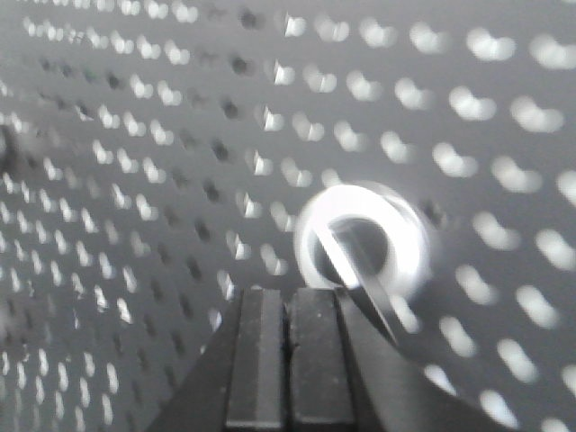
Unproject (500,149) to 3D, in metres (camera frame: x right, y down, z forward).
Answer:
(0.063, -0.015, 0.133)

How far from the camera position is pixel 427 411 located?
6.3cm

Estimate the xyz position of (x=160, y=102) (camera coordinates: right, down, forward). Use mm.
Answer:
(-53, -42, 189)

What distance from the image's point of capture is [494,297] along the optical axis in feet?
0.444

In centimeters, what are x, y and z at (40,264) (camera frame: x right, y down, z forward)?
(-12.6, 3.2, 22.9)

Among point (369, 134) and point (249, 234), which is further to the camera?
point (249, 234)

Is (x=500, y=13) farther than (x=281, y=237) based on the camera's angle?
No

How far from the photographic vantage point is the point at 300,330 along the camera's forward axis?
9.4cm

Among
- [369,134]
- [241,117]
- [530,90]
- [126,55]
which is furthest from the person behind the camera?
[126,55]

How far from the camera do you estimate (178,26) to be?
0.184m

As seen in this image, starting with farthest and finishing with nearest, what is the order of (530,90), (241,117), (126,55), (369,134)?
(126,55) > (241,117) > (369,134) > (530,90)

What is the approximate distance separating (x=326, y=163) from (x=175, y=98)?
2.85 inches

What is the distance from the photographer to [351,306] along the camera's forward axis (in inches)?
3.98

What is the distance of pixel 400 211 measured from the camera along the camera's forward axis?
0.474 ft

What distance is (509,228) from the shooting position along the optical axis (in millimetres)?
132

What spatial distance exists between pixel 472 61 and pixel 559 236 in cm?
5.7

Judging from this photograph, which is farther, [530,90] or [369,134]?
[369,134]

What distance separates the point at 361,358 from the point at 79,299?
0.180 meters

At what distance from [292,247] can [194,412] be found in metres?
0.099

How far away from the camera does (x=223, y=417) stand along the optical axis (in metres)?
0.068

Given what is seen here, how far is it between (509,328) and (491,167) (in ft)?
0.158

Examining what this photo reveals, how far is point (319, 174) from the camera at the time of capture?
0.524 feet
